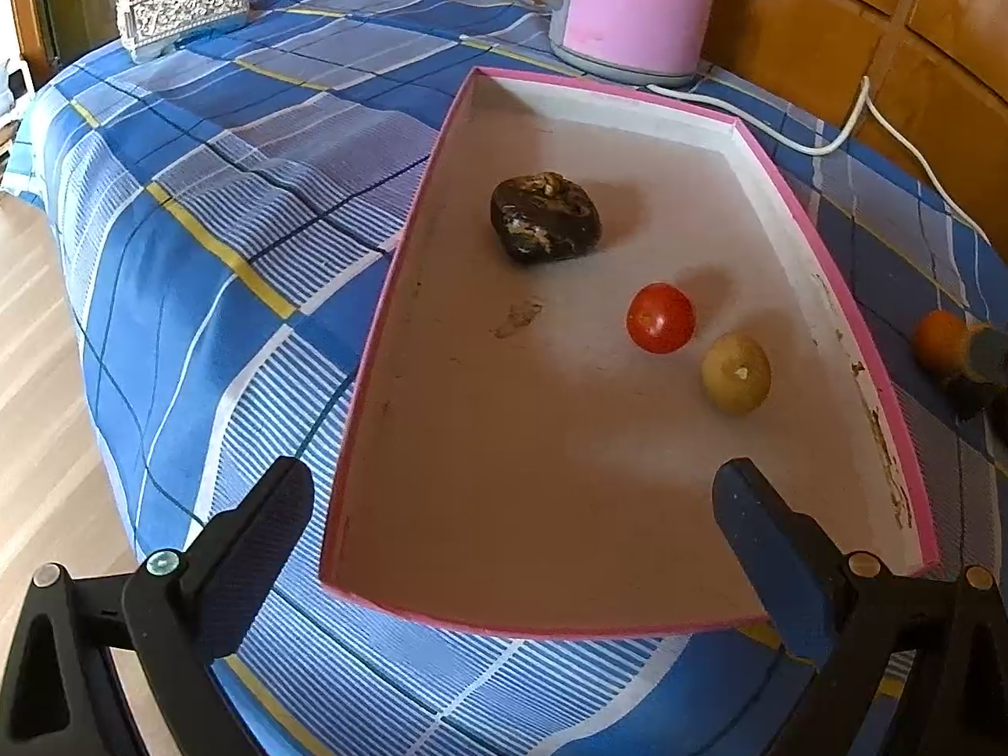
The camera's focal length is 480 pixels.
- Is this statement true or false: the dark lumpy fruit at [545, 216] is not to the left of the pale yellow-brown round fruit at [735, 373]?
A) true B) false
- B) false
- In top-left-origin pixel coordinates, would checking whether the y of the dark lumpy fruit at [545, 216] is below the y of the pale yellow-brown round fruit at [735, 373] numerically return true?
A) no B) yes
- B) yes
- Sliding a ruler held flat across the picture from its top edge downward, which of the pale yellow-brown round fruit at [735, 373] or the dark lumpy fruit at [545, 216] does the ruler reach first?
A) the dark lumpy fruit B) the pale yellow-brown round fruit
- A) the dark lumpy fruit
- If the pale yellow-brown round fruit at [735, 373] drifted to the right in the image and the dark lumpy fruit at [545, 216] didn't move, would the two get closer horizontally?
A) no B) yes
- A) no
- Is the red tomato at [661, 318] closer to the image's right edge than to its left edge?
A) yes B) no
- A) yes
